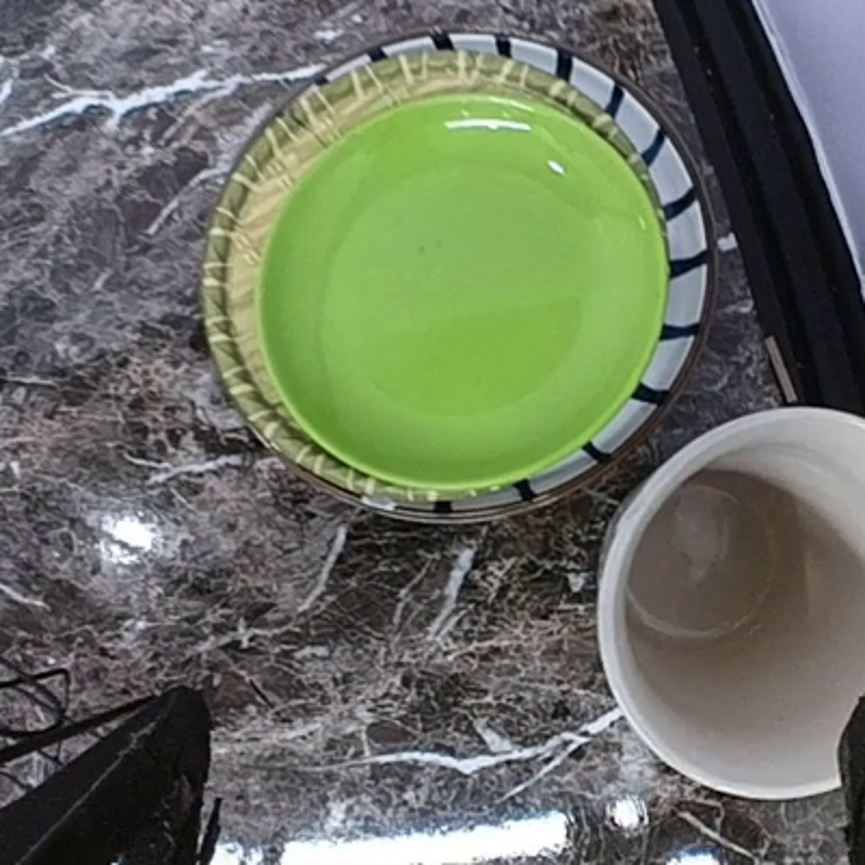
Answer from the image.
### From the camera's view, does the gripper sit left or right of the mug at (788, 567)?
Left.

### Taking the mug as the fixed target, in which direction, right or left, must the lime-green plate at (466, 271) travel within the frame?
Right.

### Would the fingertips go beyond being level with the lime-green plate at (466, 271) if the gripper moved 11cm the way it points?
No.

